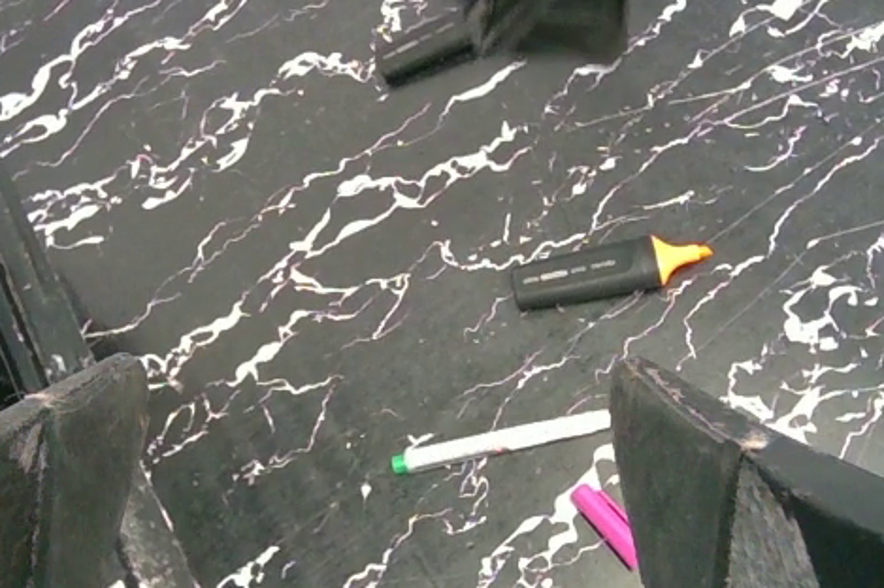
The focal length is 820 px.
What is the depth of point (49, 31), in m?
0.611
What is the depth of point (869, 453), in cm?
36.2
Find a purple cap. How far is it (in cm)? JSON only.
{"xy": [590, 502], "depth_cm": 37.4}
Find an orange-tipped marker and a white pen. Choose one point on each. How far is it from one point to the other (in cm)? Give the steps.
Orange-tipped marker: pixel (630, 266), depth ≈ 41.2 cm
White pen: pixel (513, 438), depth ≈ 39.5 cm
Gap across the image ≈ 10.3 cm
Depth gap = 41.2 − 39.5 = 1.7 cm
Straight-line distance = √(gap across the image² + depth gap²) = √(10.3² + 1.7²) = 10.4 cm
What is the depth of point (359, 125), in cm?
50.5
